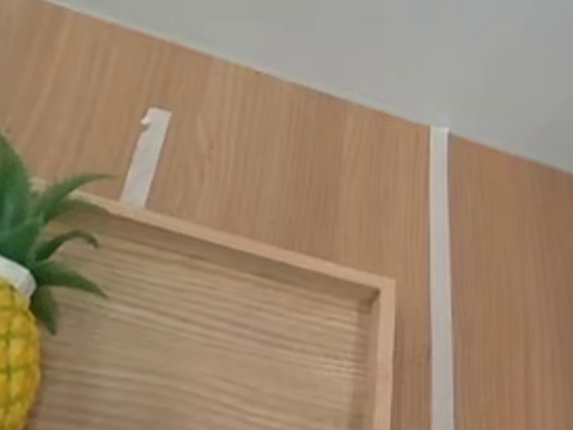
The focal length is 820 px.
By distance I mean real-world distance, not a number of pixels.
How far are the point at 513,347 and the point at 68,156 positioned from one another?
245 mm

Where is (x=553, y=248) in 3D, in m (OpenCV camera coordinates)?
(0.161, 0.020, 0.477)

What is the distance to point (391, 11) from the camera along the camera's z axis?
465mm

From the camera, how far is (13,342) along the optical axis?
0.930ft

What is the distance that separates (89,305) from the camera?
1.175 ft

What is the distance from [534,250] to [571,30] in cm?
12.6

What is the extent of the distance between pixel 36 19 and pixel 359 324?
0.25m

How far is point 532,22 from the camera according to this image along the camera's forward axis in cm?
45.8

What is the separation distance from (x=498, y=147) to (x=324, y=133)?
4.75 inches

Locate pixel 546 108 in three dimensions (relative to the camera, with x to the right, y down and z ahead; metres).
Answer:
(0.160, -0.066, 0.497)

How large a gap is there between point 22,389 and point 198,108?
22.5 centimetres

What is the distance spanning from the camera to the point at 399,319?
408 millimetres

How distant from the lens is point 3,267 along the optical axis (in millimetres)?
302

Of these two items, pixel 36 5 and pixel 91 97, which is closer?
pixel 91 97

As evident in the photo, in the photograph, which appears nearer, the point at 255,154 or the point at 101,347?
the point at 101,347

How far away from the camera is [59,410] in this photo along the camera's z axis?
32.3 centimetres

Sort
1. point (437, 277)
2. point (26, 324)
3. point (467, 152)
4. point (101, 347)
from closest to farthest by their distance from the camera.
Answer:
point (26, 324) < point (101, 347) < point (437, 277) < point (467, 152)

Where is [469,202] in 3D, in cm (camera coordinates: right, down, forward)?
(10.9, -0.7, 48.2)

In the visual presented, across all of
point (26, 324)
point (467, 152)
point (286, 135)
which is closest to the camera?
point (26, 324)

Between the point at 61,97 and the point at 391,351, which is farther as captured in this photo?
the point at 61,97

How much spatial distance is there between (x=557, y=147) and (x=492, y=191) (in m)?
0.06

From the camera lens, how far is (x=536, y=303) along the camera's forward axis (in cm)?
44.3

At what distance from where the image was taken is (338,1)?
464 mm
